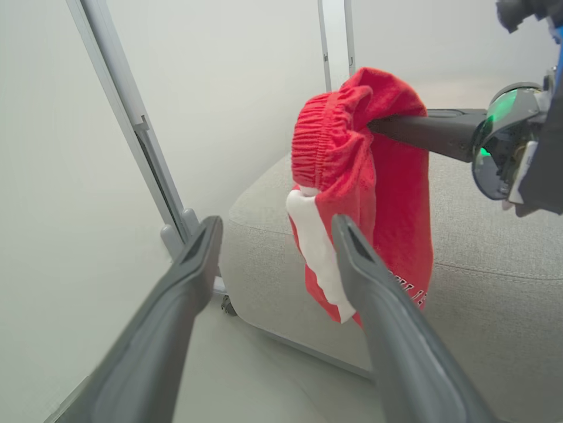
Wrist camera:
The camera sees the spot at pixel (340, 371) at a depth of 22.7 in.
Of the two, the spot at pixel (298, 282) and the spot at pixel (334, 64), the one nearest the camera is the spot at pixel (298, 282).
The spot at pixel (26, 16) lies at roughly 17.1 in from the camera.
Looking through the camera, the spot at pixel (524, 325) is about 11.2 in away.
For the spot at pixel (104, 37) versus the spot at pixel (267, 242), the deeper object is the spot at pixel (104, 37).
